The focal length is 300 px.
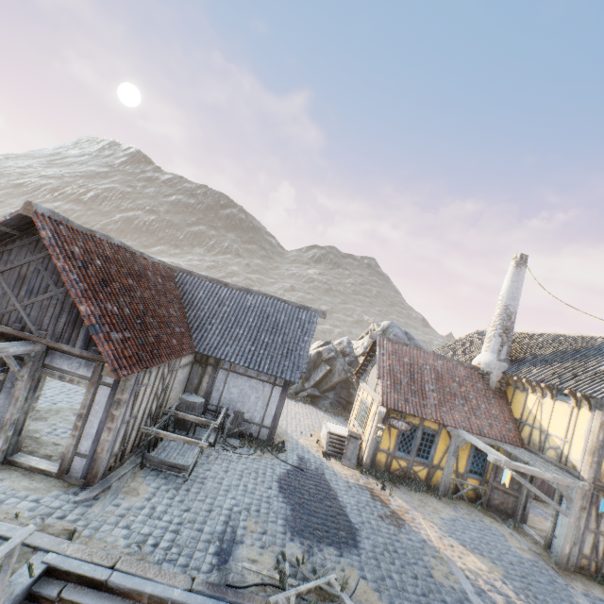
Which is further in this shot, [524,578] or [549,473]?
[549,473]

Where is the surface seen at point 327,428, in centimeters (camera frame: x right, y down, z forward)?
(125, 611, 1454)

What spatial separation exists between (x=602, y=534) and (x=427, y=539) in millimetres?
6349

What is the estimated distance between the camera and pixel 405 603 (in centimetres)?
673

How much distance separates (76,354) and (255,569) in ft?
20.4

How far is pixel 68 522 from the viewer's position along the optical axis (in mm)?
6156

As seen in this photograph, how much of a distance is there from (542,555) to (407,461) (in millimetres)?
4998

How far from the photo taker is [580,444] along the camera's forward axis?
10.9m

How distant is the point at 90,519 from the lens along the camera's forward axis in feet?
20.9

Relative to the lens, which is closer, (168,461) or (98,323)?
(98,323)

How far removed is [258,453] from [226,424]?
1.96 meters

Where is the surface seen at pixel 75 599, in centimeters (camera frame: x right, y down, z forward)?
(-372, 491, 498)

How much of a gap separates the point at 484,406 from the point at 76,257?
54.7ft

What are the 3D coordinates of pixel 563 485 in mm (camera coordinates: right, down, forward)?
(8984, 6297, 10359)

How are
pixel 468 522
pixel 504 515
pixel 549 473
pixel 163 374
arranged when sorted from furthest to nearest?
pixel 504 515, pixel 468 522, pixel 549 473, pixel 163 374

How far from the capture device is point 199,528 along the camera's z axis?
707 cm

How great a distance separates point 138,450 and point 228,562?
15.2 ft

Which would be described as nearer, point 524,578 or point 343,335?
point 524,578

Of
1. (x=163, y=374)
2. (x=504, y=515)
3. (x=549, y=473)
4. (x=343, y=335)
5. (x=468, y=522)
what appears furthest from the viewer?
(x=343, y=335)

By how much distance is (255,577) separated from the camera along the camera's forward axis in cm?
623

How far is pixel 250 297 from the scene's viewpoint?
1432 centimetres

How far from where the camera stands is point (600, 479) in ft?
34.0

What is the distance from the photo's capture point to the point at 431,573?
7.96 metres
